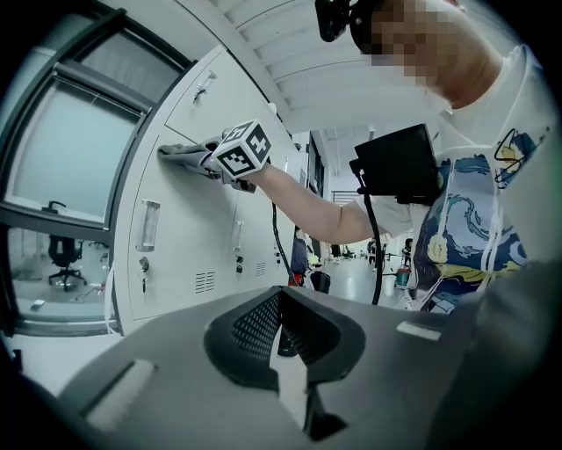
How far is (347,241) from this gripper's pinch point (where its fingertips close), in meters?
0.259

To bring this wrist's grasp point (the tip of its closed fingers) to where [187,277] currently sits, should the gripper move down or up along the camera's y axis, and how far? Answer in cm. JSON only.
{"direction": "down", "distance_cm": 8.9}

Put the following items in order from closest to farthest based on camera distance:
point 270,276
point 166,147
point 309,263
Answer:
point 166,147, point 270,276, point 309,263

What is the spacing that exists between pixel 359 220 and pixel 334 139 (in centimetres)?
591.5

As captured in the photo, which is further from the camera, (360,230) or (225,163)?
(360,230)

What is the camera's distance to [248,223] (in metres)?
0.507

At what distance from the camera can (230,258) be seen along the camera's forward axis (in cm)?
42.8

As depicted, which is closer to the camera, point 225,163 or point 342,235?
point 225,163

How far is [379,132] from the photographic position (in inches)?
138.15

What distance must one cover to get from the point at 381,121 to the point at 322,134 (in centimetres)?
403.1

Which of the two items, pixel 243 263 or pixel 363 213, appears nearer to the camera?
pixel 363 213

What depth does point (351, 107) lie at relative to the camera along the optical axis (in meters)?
1.194

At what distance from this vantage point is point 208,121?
0.307 meters

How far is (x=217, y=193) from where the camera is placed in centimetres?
37.1

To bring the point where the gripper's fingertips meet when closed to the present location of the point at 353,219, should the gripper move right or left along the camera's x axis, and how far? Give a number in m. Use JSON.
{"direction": "right", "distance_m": 0.161}

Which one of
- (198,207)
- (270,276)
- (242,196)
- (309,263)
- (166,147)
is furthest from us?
(309,263)

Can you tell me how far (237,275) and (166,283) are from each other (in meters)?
0.248

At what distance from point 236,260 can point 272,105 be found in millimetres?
842

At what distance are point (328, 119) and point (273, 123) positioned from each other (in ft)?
4.377

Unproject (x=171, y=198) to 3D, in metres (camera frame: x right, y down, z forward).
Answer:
(-0.256, -0.059, 0.257)

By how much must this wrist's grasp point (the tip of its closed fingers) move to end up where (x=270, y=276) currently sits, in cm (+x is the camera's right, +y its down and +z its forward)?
(-6.1, 23.0, 56.6)

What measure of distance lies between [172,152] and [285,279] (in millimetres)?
874

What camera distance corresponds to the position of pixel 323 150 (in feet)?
17.521

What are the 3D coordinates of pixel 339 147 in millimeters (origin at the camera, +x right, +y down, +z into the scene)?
(2540, -3310, 5038)

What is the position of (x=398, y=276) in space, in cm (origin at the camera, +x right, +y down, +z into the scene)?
(271.9, 123.6, 236.3)

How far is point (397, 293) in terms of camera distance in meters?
2.161

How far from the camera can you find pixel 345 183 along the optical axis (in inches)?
248.73
